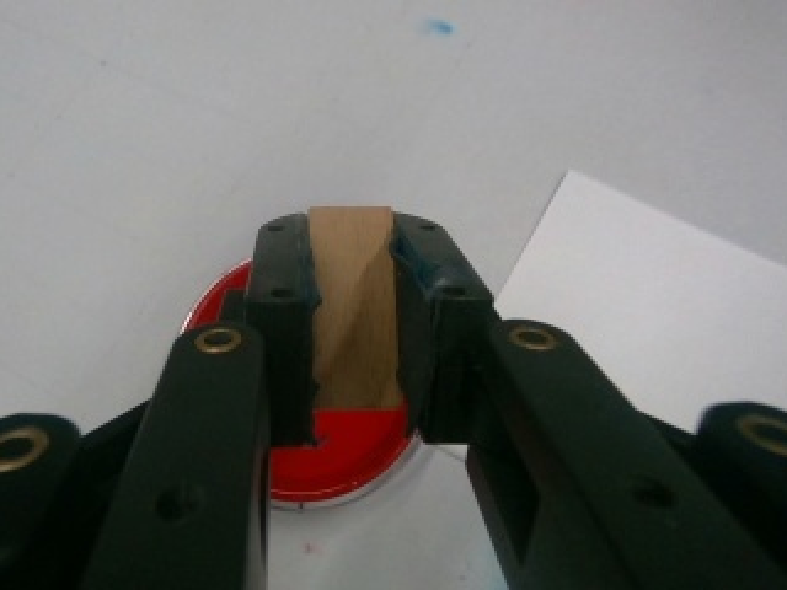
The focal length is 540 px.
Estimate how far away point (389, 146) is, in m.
0.197
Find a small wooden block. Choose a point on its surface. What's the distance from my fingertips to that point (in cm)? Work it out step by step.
Where the fingertips would meet: pixel (343, 272), depth ~ 10.8 cm
Small wooden block: pixel (350, 229), depth ~ 10.8 cm
Ahead = object depth - fingertip depth = 10.8 - 10.8 = 0.0 cm
Right of the fingertips ~ 0.1 cm
Down from the fingertips ~ -0.9 cm
Distance = sqrt(ahead**2 + right**2 + down**2) = sqrt(0.0**2 + 0.1**2 + (-0.9)**2) = 0.9 cm
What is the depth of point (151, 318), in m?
0.180
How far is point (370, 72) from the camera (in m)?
0.208
